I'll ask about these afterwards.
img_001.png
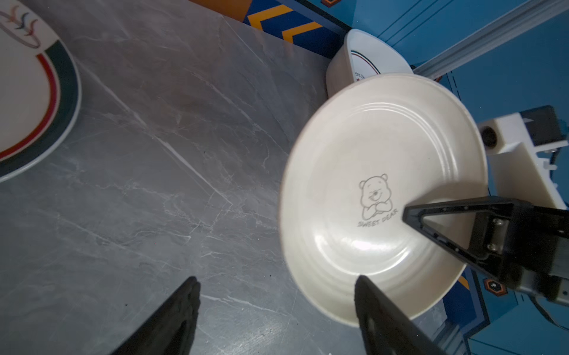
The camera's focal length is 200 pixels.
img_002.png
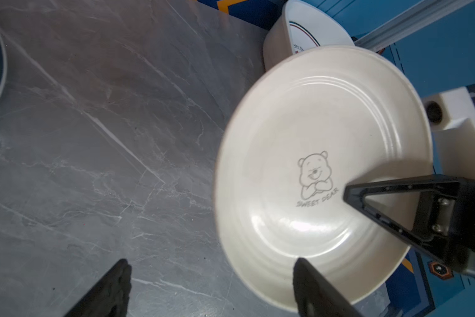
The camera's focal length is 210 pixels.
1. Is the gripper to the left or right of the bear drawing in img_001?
Left
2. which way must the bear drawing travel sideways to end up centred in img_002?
Left
